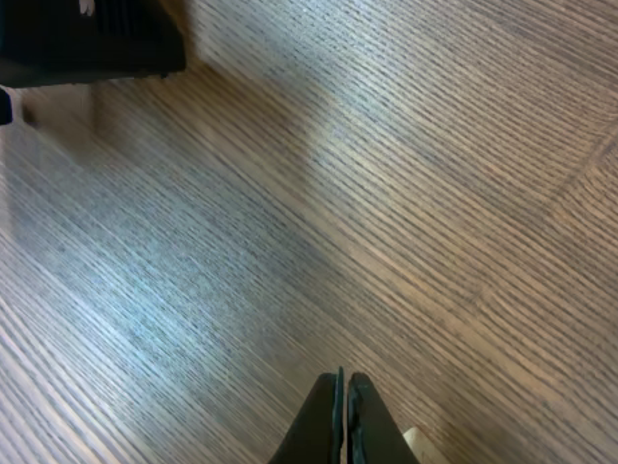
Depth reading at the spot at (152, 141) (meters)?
0.191m
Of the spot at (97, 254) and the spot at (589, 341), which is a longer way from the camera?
The spot at (97, 254)
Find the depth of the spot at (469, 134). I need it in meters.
0.148m
